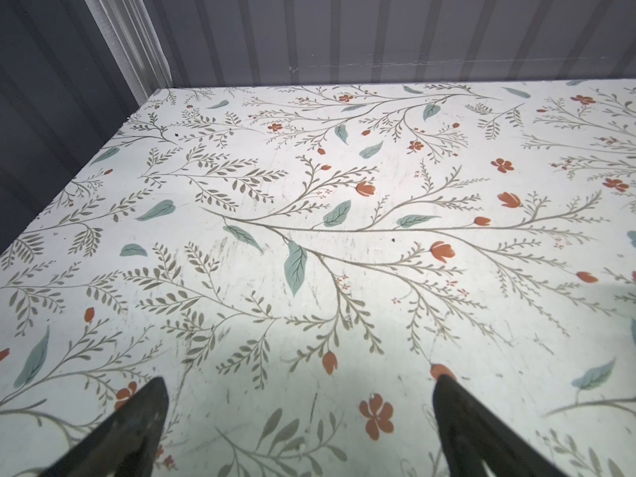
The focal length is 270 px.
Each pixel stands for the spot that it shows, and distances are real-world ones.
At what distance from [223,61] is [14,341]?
0.37 m

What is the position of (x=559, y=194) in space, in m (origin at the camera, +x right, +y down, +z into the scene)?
(0.180, -0.031, 0.214)

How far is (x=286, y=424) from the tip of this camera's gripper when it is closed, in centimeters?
4.8

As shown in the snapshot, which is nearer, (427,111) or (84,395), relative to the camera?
(84,395)

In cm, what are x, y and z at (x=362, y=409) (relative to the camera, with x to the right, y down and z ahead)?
(2.1, 7.8, 13.2)

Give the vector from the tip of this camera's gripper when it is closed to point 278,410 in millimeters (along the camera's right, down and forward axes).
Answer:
(-12, 29, 38)

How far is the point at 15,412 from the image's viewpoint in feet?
0.43

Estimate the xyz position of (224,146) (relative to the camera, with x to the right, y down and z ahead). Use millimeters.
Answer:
(-97, -88, 268)

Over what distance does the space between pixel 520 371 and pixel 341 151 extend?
0.646ft

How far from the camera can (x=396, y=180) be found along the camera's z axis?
230 mm

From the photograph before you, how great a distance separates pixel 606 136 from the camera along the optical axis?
0.832 feet

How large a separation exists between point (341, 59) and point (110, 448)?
41.5cm

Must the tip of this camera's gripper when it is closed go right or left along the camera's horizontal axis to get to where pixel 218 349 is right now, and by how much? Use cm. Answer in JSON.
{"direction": "left", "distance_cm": 4.9}

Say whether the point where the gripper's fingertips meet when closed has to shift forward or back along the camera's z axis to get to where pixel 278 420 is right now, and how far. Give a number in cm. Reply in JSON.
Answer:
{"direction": "forward", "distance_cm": 3.6}

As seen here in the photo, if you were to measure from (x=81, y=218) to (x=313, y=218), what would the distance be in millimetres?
198

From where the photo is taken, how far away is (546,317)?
0.16 meters

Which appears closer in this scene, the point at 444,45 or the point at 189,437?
the point at 189,437

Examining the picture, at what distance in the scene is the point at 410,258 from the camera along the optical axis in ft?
0.60

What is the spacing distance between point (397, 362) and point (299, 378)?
5.3 centimetres

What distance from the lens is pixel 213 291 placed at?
0.17m

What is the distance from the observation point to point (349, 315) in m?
0.16

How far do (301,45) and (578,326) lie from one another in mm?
382

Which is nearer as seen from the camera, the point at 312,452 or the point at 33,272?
the point at 312,452

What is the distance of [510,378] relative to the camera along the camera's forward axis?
14.0 centimetres

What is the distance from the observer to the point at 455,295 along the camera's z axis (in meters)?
0.17

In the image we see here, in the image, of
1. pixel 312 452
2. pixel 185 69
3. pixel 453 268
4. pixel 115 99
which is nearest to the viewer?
pixel 312 452

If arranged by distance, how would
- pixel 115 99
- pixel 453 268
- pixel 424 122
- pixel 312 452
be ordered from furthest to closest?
pixel 115 99, pixel 424 122, pixel 453 268, pixel 312 452
